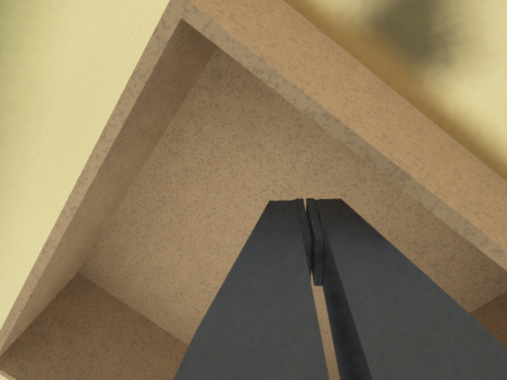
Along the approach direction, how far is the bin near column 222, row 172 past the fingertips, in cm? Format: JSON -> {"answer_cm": 3.5}
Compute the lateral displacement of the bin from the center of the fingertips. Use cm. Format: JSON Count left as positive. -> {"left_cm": 2.7}
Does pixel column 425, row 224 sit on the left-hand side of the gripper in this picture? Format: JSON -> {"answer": false}
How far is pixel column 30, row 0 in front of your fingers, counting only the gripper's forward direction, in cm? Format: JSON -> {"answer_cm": 4.6}
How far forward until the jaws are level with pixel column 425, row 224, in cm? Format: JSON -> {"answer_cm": 1.9}
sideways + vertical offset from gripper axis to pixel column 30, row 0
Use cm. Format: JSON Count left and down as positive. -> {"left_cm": 9.1, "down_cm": -6.0}
